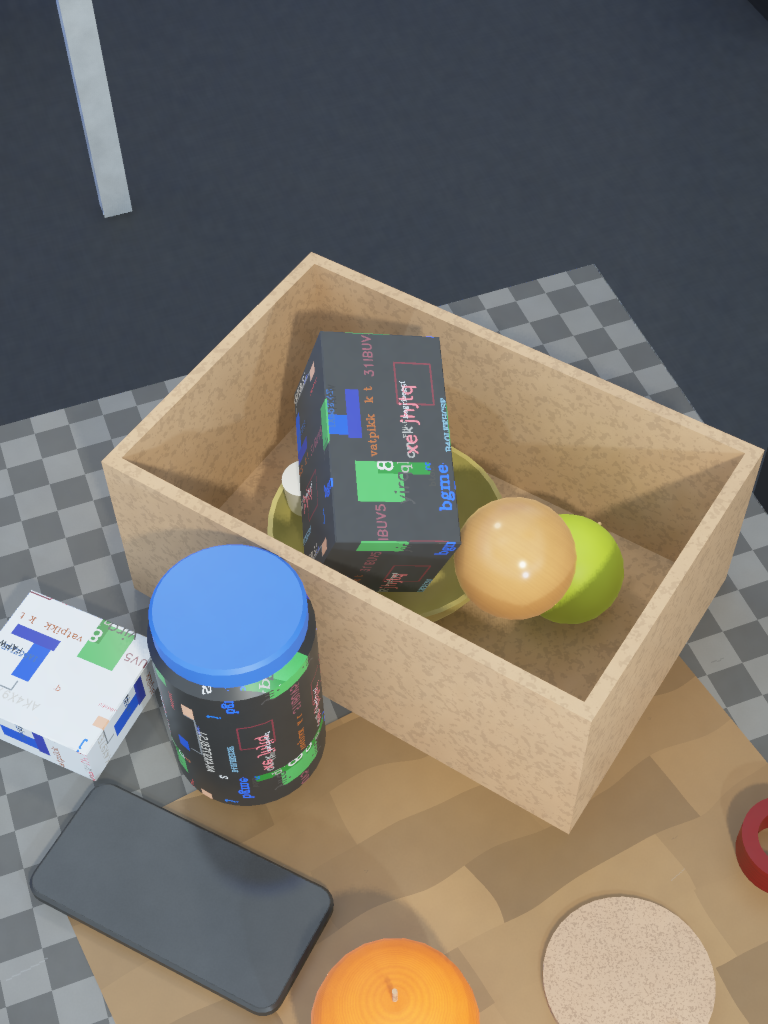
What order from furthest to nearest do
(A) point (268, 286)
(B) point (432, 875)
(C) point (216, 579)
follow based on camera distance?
(A) point (268, 286) → (B) point (432, 875) → (C) point (216, 579)

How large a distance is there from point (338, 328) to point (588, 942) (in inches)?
15.82

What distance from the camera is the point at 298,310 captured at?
88.0 cm

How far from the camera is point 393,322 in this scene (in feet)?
2.845

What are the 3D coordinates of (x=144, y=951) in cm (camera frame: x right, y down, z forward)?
(-12.1, 22.2, 72.2)

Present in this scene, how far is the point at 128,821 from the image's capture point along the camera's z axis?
0.765 m

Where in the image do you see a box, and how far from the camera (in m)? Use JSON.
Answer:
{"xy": [376, 459], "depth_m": 0.766}

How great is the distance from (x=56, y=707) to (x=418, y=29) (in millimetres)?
1807

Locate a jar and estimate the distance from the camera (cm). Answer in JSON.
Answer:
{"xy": [238, 673], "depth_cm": 67.4}

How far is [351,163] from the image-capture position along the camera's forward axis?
2123mm

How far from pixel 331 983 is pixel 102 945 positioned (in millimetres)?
142

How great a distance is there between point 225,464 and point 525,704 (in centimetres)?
28.1

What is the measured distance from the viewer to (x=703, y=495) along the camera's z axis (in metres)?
0.816

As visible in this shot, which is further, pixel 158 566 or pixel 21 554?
pixel 21 554

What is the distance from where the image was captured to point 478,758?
76.5 cm

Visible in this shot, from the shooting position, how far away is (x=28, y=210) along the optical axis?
81.34 inches

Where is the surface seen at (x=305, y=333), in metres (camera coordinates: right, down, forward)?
(-0.050, -0.113, 0.901)

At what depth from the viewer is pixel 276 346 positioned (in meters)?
0.875

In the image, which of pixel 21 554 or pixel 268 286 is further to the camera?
pixel 268 286
